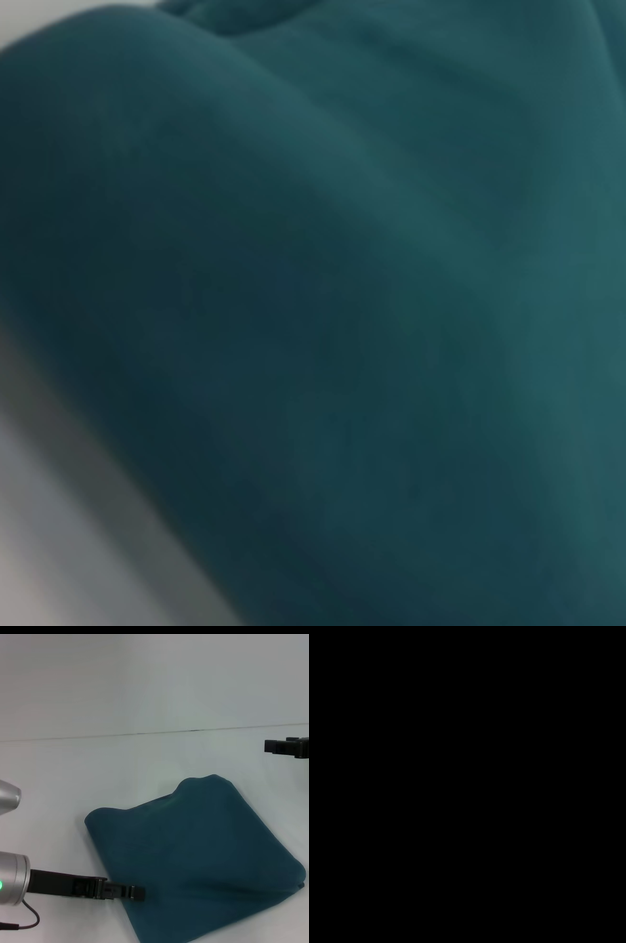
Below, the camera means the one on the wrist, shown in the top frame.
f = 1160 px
In this photo, does the surface at (78, 609) lie less than 0.3 m from the point the shot was taken from? Return a boolean.
Answer: True
Distance of the surface at (227, 621) from the lens in m? A rough figure will do.
Answer: 0.20 m from the camera.
Can you tell if the surface at (132, 573) is more than 0.3 m away from the camera? Return a boolean.
Answer: False
Looking at this photo, what's the depth of the surface at (10, 342) in m? A rough figure will do.
Answer: About 0.19 m.
